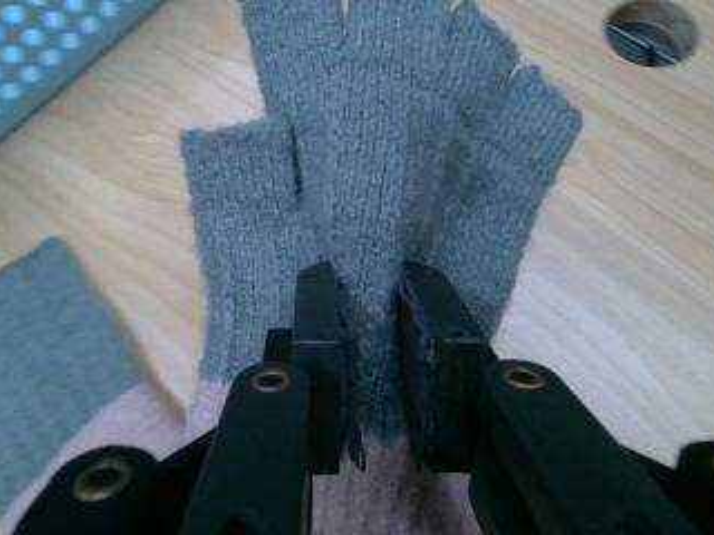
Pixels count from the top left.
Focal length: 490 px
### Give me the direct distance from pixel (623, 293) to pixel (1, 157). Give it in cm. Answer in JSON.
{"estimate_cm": 34.8}

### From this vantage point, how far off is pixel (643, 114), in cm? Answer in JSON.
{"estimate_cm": 26.9}

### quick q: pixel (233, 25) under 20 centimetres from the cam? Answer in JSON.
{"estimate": false}

